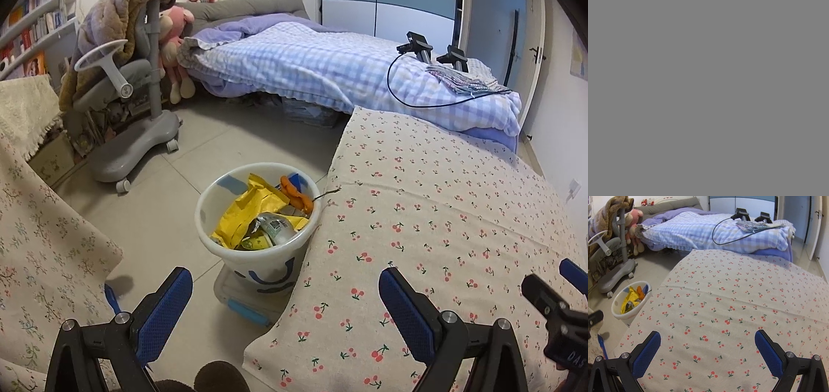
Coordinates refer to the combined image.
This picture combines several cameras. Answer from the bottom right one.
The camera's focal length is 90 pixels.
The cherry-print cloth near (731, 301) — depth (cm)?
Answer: Approx. 25.6 cm.
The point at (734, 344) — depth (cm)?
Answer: Approx. 18.0 cm.
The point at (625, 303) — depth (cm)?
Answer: Approx. 31.6 cm.
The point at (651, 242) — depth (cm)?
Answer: Approx. 102.2 cm.
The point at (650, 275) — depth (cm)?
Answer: Approx. 96.7 cm.
